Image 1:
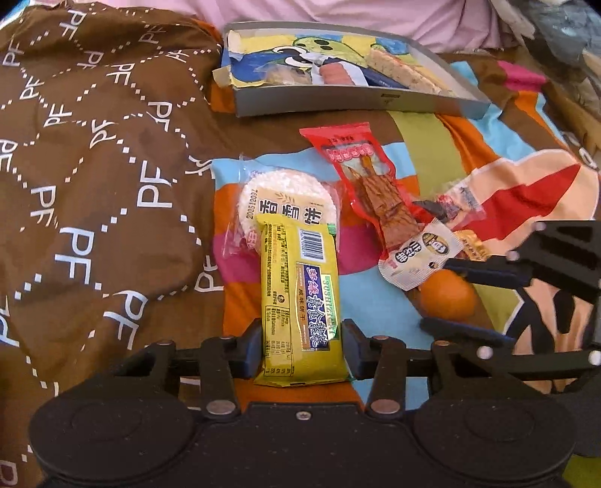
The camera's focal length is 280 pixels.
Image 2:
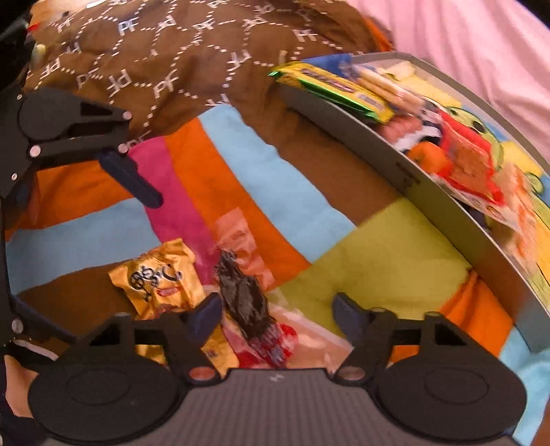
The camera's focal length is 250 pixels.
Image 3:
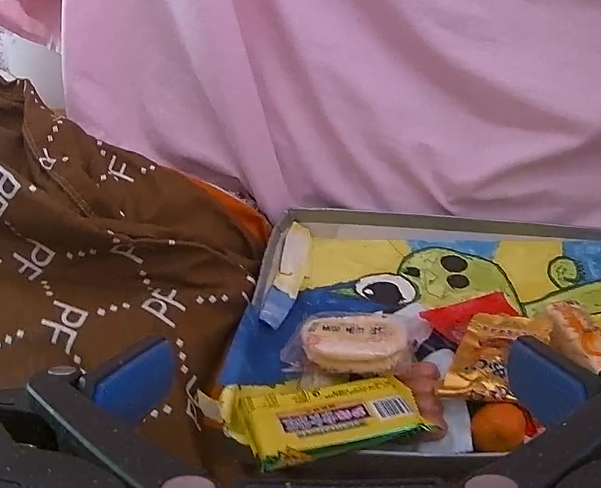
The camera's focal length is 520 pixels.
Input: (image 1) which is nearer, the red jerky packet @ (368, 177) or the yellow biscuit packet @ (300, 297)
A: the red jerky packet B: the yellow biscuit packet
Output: B
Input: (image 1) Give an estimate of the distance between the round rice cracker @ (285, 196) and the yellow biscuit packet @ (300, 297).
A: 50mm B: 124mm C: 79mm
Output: C
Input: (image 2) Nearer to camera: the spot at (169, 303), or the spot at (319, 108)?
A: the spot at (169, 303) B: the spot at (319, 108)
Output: A
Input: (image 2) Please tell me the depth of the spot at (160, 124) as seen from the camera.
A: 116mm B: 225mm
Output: B
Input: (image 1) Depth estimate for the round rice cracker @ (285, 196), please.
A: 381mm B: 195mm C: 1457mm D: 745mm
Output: B
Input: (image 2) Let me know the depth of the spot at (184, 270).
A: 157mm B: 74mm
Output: A
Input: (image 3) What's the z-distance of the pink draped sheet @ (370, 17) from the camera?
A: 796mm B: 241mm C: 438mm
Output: C
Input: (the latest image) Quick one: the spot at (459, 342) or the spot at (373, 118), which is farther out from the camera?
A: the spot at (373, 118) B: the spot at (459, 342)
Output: A
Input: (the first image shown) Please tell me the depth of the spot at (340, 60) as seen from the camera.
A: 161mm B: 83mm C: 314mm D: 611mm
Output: C
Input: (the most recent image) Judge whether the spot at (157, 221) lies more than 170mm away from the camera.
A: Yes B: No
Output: A
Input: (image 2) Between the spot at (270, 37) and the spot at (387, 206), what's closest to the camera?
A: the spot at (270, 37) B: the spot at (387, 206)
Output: B
